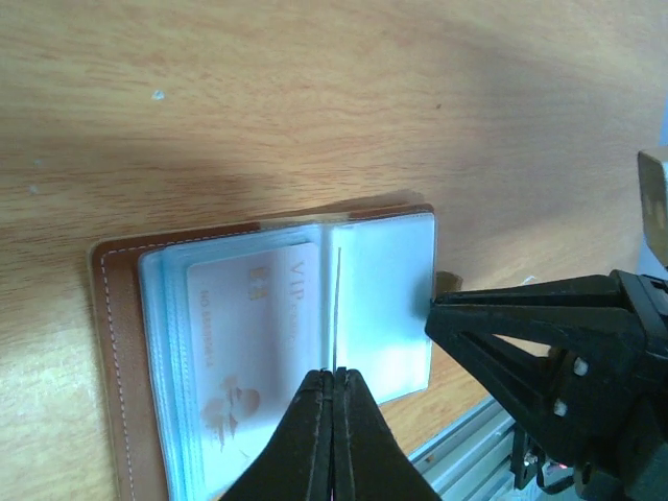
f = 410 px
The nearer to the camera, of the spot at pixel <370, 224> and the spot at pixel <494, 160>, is the spot at pixel <370, 224>.
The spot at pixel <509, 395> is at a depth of 7 inches.
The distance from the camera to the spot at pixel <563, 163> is 13 inches.
